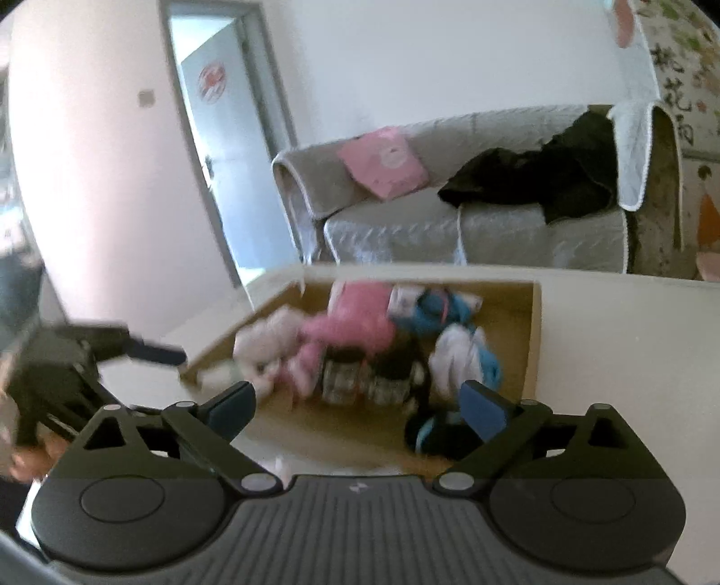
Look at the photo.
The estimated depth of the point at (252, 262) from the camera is 2483 mm.
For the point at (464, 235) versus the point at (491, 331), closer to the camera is the point at (491, 331).
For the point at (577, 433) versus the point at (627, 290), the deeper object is the point at (627, 290).
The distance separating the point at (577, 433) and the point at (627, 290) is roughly 383 mm.
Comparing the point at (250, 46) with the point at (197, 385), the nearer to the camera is the point at (197, 385).
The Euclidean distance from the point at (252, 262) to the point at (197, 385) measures 2310 mm.
